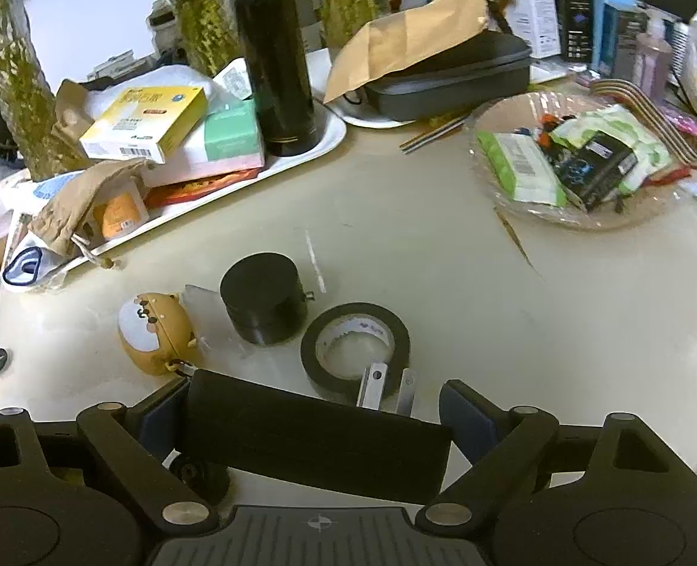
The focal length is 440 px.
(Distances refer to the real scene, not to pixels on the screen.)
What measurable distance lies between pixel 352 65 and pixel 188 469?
0.410m

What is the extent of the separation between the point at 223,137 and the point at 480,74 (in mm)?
284

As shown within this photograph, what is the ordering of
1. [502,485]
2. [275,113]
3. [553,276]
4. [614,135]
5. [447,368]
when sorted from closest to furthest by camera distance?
1. [502,485]
2. [447,368]
3. [553,276]
4. [614,135]
5. [275,113]

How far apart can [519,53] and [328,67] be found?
0.299m

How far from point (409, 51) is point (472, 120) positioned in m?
0.098

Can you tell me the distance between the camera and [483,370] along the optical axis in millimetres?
288

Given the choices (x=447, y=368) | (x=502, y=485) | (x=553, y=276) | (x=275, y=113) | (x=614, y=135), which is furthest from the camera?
(x=275, y=113)

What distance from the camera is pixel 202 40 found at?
1.559 ft

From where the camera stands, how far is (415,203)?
0.412 m

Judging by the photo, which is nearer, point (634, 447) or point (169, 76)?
point (634, 447)

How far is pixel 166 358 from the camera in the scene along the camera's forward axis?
0.946 ft

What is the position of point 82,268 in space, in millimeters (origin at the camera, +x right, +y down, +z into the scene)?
(-276, -15, 409)

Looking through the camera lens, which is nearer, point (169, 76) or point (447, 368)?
point (447, 368)

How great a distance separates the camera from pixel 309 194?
43.9cm

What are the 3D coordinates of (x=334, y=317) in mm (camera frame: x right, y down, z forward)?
(-9, 24, 309)

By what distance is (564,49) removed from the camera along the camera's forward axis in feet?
1.829

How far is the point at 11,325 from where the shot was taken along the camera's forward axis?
1.203 feet

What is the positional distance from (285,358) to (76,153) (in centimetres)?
42.6

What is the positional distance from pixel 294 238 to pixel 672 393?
33.8cm

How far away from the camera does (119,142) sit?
15.31 inches

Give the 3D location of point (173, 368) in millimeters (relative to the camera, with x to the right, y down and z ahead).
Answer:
(-122, 60, 293)

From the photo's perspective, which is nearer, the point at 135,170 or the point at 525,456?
the point at 525,456

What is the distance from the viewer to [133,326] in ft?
0.956
